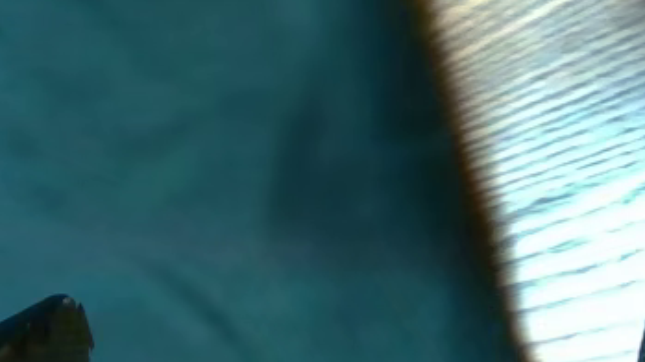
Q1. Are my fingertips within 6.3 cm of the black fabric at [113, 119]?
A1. nope

